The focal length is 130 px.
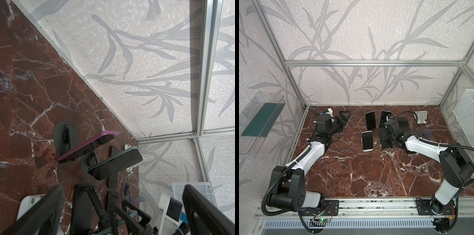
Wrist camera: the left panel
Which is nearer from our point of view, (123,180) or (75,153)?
(75,153)

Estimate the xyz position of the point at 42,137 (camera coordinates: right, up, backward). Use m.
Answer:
(-0.163, -0.042, -0.296)

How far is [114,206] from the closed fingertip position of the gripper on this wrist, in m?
0.23

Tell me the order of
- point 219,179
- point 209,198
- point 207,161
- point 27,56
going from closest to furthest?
point 27,56
point 209,198
point 219,179
point 207,161

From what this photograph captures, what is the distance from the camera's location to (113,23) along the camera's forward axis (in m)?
0.34

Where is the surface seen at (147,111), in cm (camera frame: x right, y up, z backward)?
(15.3, 2.7, -67.0)

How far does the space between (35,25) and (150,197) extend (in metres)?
0.89

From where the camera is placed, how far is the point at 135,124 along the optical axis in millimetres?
784

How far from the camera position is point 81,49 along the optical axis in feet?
1.34

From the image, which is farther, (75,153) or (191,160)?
(191,160)

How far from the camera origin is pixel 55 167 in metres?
0.31

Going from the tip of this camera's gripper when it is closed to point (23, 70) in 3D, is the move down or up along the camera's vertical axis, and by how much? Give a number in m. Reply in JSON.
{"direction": "up", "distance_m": 0.142}

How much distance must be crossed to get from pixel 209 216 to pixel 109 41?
41.3 cm

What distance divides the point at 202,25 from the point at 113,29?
0.726 feet

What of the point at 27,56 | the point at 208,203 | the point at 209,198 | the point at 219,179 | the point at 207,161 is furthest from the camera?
the point at 207,161

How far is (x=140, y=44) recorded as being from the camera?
1.258 feet

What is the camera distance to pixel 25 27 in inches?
11.90

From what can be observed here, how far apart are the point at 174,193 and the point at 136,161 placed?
43.4cm

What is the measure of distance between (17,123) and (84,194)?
241 millimetres

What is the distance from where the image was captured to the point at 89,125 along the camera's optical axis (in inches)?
17.64

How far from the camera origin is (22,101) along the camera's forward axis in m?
0.27

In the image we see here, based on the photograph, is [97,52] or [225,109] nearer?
[97,52]

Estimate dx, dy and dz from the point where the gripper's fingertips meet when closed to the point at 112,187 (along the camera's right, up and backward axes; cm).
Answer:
(-2.1, -19.9, -41.3)

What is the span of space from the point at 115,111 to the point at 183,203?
0.60 meters

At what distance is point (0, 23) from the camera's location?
25.8 centimetres

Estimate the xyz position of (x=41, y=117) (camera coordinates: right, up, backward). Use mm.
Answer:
(-168, -1, -301)

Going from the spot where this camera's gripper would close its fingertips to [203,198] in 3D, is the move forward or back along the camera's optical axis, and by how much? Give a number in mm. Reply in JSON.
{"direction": "back", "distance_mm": 19}
